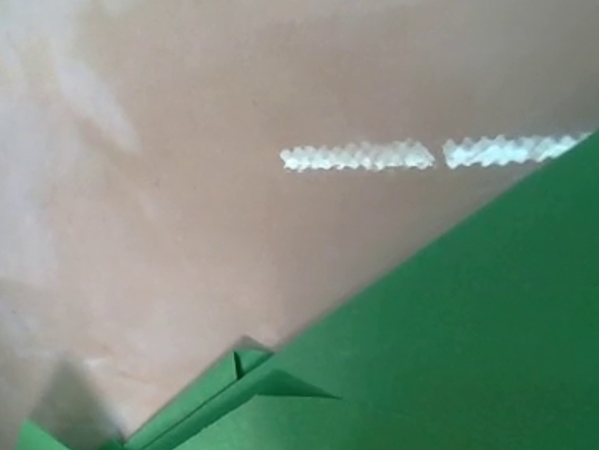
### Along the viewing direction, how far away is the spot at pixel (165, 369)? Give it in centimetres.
Around 10.2 cm.

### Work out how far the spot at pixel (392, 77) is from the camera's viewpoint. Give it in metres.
Maybe 0.073 m.

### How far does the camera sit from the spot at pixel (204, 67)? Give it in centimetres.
Looks like 8.6 cm.

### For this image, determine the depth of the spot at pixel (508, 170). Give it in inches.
Maybe 2.7 in.

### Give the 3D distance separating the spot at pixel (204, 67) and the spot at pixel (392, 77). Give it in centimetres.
The distance is about 2.6 cm.

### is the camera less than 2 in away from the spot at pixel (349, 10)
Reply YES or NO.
NO

